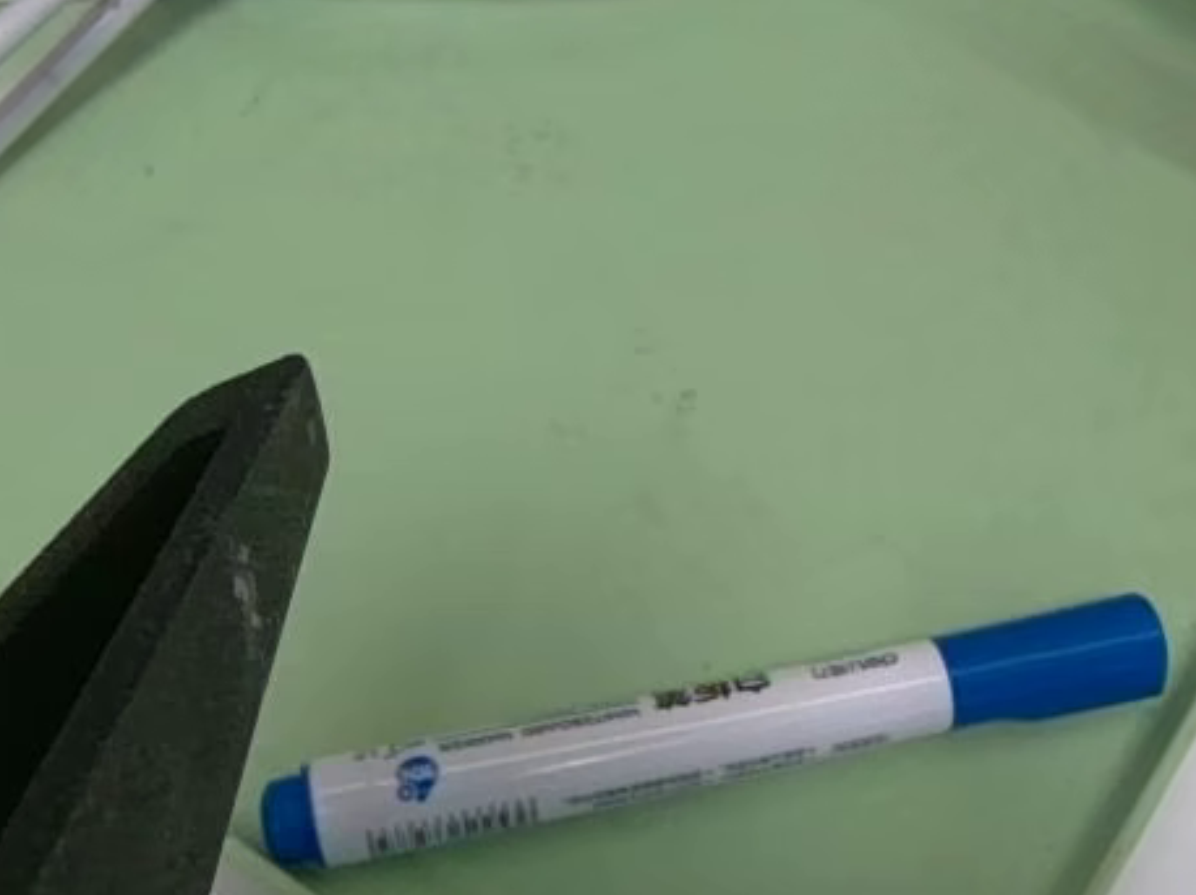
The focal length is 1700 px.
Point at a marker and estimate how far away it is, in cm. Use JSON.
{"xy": [390, 802], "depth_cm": 25.2}
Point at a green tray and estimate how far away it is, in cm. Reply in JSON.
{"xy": [842, 267], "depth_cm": 33.4}
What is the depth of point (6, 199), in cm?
32.4
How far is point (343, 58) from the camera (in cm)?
35.1
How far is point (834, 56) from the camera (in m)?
0.365
